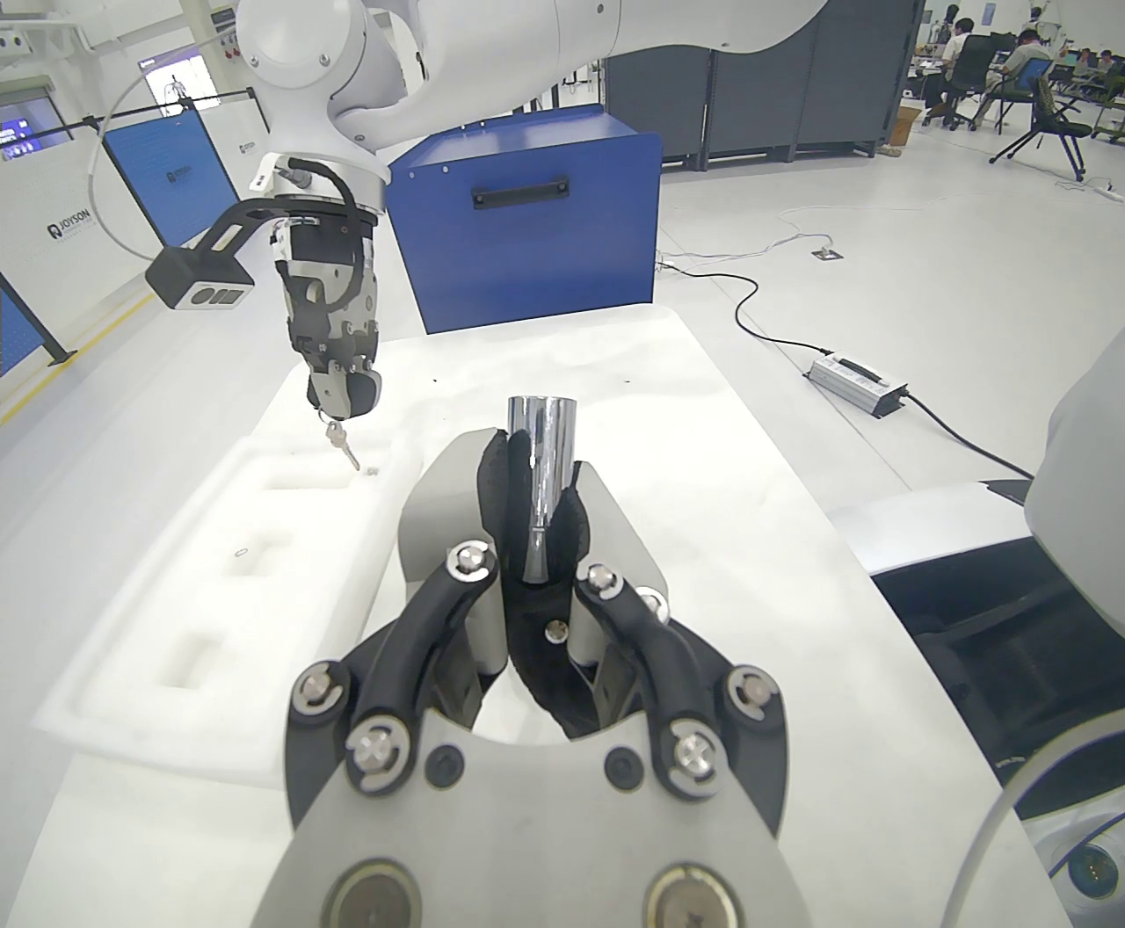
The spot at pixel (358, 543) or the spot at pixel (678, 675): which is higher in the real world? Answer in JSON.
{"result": "spot at pixel (678, 675)"}
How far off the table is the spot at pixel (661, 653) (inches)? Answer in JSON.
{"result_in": 8.4}
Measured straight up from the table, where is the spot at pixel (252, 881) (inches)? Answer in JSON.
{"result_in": 0.0}
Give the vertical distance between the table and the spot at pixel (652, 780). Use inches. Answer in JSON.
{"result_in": 8.6}
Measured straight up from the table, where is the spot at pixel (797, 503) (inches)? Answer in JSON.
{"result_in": 0.0}
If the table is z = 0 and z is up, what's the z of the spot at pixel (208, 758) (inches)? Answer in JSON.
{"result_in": 1.5}
